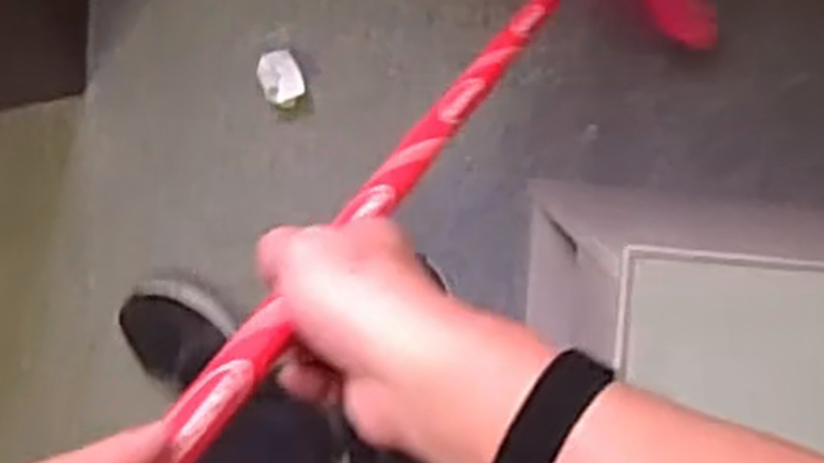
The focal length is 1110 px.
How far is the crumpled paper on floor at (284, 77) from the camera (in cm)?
132.1
